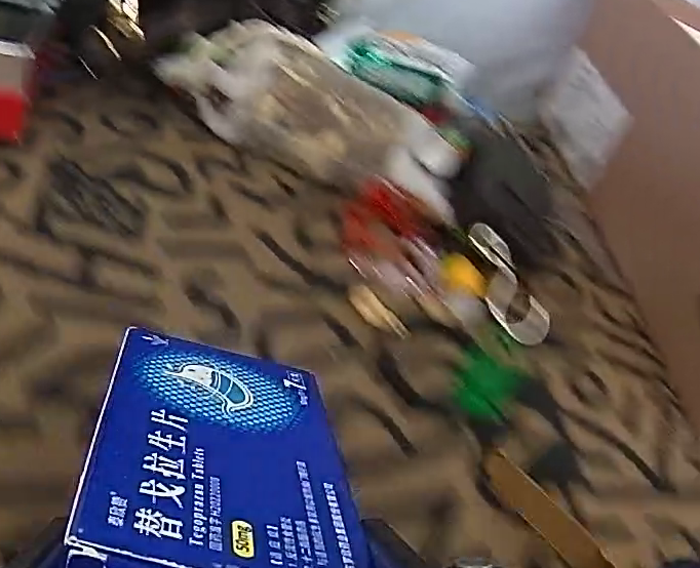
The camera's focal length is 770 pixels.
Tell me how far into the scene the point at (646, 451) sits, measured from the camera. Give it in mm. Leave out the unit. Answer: 288
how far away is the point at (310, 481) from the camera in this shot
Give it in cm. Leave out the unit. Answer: 14.6
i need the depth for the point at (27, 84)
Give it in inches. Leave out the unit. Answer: 10.5
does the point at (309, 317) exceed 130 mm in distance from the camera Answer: yes
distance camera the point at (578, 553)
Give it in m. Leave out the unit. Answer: 0.228
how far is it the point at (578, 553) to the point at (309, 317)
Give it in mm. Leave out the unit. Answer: 124
